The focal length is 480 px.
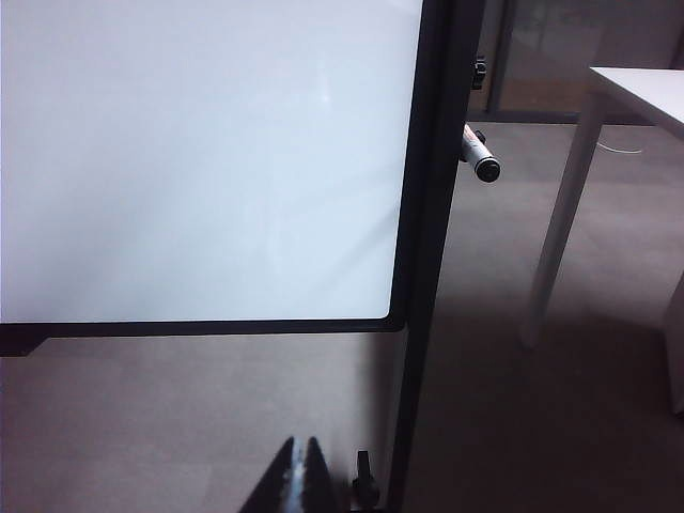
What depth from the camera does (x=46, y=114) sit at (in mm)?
337

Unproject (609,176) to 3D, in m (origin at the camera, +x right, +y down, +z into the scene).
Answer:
(1.334, -0.398, 2.492)

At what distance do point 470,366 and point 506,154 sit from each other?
5.681 feet

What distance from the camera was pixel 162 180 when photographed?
36.8 centimetres

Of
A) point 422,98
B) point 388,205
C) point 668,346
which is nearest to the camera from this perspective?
point 422,98

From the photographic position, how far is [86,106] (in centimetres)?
33.6

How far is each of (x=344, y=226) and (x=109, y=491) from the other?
3.181ft

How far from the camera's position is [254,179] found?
0.373m

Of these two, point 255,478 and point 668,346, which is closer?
point 255,478

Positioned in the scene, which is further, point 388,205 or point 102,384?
point 102,384

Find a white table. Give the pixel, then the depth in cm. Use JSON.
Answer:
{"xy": [640, 82], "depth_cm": 92.2}

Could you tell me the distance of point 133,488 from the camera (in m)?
1.045

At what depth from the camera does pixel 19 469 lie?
42.33 inches

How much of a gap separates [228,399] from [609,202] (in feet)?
6.254

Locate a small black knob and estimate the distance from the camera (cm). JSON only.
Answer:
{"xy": [366, 476], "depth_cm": 99.0}

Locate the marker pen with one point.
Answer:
[479,153]

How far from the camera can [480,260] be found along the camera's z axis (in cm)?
180.8

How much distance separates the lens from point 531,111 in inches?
122.97

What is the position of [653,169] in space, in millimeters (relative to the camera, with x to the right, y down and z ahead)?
(1627, -456, 2603)

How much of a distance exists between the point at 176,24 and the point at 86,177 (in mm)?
135

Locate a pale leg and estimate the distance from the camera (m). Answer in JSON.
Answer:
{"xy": [556, 235], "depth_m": 1.186}
